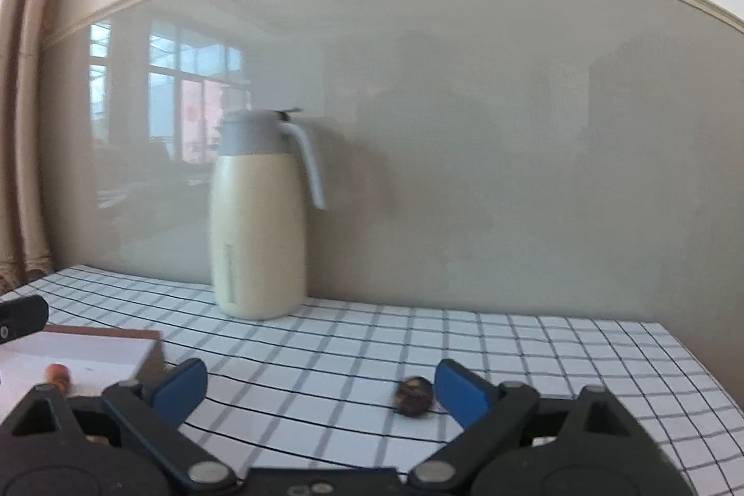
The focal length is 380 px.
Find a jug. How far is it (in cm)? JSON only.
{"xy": [258, 221], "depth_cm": 47.1}
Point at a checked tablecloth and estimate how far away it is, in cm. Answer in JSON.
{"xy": [513, 360], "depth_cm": 39.5}
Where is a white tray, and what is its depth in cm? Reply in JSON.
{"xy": [91, 352], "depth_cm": 37.7}
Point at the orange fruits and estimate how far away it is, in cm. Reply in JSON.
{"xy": [56, 374], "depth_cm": 31.0}
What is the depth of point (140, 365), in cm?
30.6
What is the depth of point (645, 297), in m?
0.440
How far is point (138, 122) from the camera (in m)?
0.613
